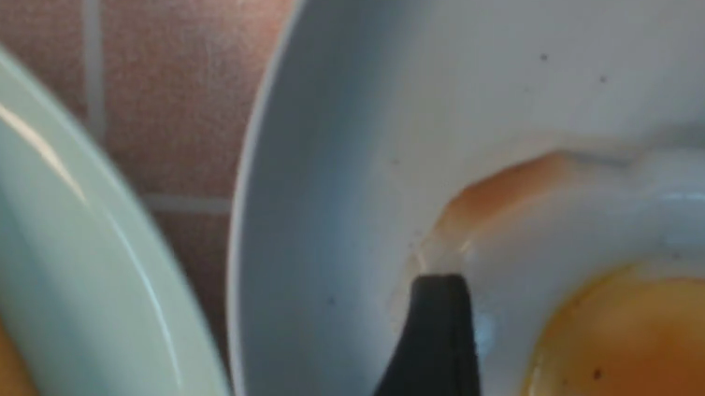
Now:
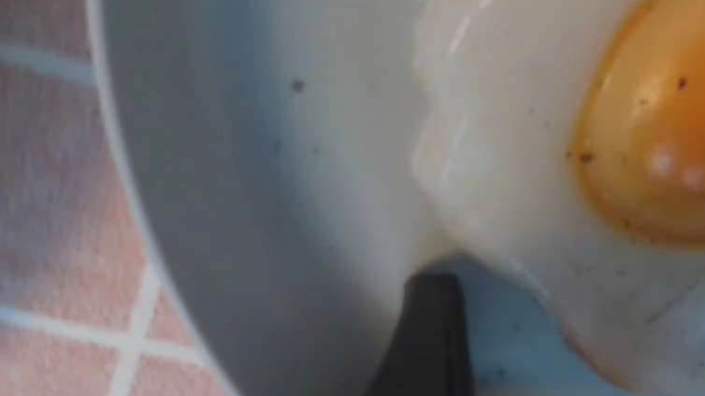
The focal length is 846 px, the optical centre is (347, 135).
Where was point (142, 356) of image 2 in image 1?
out of view
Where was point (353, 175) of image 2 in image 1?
out of view
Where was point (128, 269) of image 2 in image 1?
out of view
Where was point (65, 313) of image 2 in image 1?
out of view
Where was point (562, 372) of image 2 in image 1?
out of view
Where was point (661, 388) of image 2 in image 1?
out of view
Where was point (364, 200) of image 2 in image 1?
out of view
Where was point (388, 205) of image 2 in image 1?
out of view
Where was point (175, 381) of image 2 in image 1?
out of view
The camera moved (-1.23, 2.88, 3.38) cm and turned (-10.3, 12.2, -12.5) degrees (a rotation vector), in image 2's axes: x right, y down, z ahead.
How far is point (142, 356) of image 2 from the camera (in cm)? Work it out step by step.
Same point in image 1: out of view, so can't triangulate
Depth by eye ≈ 12.6 cm
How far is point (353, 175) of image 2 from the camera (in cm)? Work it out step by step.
Same point in image 1: out of view, so can't triangulate
Depth by eye ≈ 11.6 cm
